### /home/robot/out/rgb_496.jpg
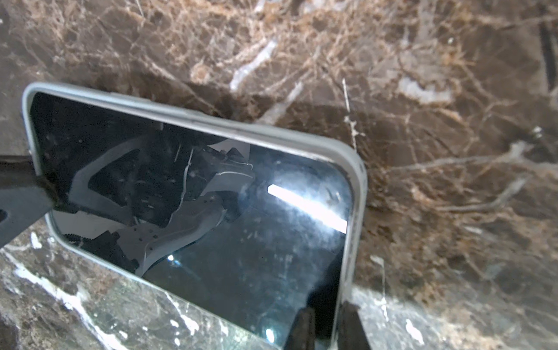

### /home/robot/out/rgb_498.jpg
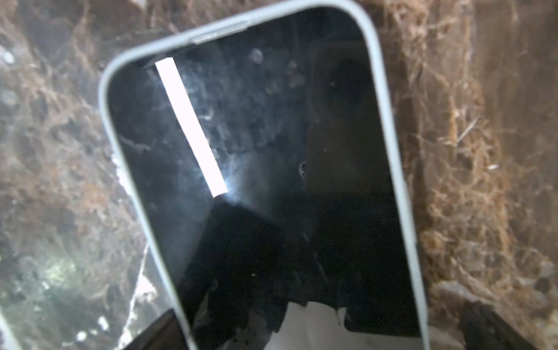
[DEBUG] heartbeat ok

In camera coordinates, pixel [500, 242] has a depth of 8.1 cm.
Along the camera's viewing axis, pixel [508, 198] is 7.8 cm out.
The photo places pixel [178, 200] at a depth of 8.6 cm.
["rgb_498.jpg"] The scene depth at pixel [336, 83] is 6.9 cm.
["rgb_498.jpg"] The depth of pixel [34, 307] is 12.0 cm.
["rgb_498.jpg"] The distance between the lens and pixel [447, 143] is 7.7 cm.
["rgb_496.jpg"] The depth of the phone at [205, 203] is 11.0 cm.
